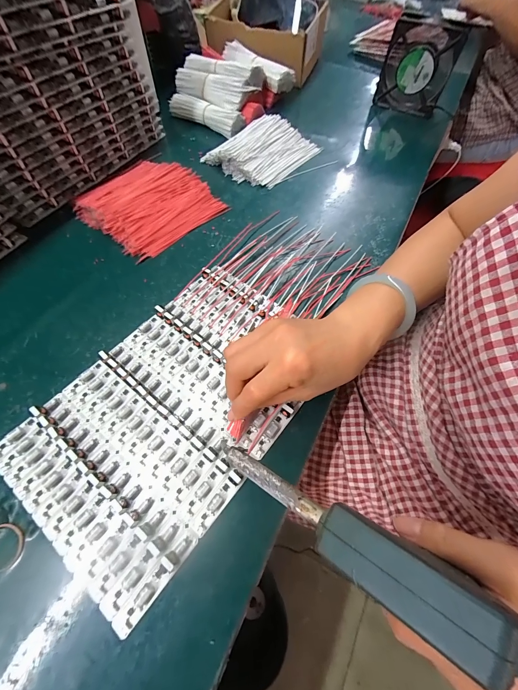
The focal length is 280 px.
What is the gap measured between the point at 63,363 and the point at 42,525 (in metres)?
0.15

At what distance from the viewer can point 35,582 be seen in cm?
20.8

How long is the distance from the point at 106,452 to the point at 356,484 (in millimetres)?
258

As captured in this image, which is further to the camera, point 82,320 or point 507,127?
point 507,127

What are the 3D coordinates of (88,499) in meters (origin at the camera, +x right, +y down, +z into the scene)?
(-0.144, 0.130, 0.235)

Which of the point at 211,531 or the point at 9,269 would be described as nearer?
the point at 211,531

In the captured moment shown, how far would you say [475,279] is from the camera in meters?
0.19

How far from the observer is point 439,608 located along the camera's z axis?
11.3 cm

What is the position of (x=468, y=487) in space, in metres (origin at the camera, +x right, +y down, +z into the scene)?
(0.197, 0.134, 0.262)

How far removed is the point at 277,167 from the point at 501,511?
0.53m

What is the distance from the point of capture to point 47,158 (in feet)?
1.18

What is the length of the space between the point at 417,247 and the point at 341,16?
1104 mm

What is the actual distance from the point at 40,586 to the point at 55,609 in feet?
0.07

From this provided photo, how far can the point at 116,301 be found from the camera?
33.0 centimetres

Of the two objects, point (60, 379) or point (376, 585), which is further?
point (60, 379)

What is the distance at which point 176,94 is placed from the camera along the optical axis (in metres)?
0.51

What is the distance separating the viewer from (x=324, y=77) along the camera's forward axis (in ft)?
2.08

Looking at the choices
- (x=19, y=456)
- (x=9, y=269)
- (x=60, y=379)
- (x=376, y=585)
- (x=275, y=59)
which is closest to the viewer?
(x=376, y=585)

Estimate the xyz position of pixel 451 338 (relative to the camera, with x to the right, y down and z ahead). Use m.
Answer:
(0.150, -0.005, 0.218)

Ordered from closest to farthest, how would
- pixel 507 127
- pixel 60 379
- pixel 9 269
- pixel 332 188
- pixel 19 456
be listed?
1. pixel 19 456
2. pixel 60 379
3. pixel 9 269
4. pixel 332 188
5. pixel 507 127

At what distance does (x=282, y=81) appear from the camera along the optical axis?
547 mm

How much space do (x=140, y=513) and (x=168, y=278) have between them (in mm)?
255

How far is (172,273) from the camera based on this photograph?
0.36m
